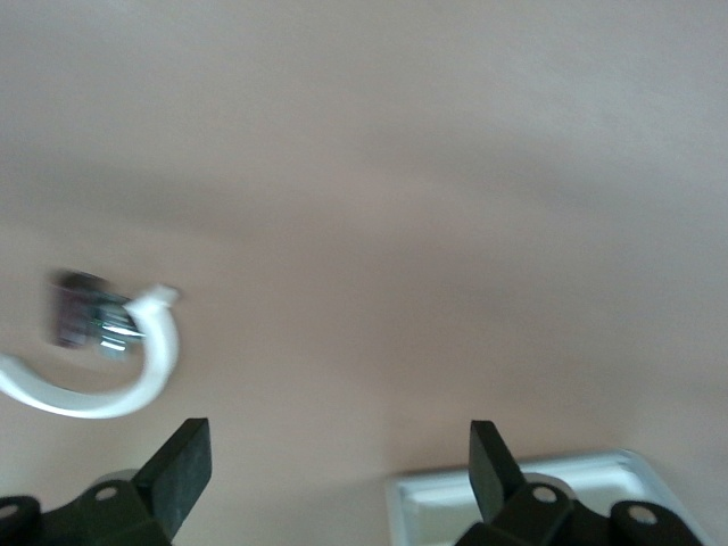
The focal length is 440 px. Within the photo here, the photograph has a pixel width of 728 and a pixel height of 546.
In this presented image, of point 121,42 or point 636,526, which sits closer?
point 636,526

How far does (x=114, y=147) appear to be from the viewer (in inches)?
12.93

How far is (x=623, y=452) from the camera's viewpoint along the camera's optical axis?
0.51 m

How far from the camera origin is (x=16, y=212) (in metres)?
0.34

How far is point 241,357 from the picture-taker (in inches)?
16.51

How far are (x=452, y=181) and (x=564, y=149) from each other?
9.3 centimetres

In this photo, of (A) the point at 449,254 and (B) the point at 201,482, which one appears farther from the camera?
(A) the point at 449,254

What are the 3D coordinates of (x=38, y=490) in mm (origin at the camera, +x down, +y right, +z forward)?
(232, -359, 477)

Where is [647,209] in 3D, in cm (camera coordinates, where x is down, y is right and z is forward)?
(-5.9, 24.4, 38.1)

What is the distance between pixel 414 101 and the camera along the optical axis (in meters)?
0.33

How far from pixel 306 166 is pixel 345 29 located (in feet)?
0.33

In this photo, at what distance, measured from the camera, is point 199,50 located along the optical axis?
0.999 feet

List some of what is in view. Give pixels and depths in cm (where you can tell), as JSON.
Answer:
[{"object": "white C-shaped ring", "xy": [125, 393]}, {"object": "red button", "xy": [79, 311], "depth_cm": 36.2}]

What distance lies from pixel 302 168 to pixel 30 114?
0.646 feet

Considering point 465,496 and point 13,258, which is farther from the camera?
point 465,496

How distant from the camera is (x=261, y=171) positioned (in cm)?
34.4

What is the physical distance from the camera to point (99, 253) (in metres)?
0.36

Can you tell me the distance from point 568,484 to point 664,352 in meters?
0.18
